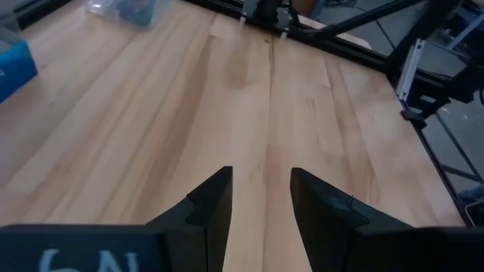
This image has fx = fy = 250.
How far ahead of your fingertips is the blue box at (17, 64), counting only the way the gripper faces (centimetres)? 19.4 centimetres
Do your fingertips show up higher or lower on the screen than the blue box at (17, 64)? Lower
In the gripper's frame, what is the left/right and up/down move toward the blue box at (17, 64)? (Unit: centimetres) Left by 27.1 centimetres, then up by 4.0 centimetres
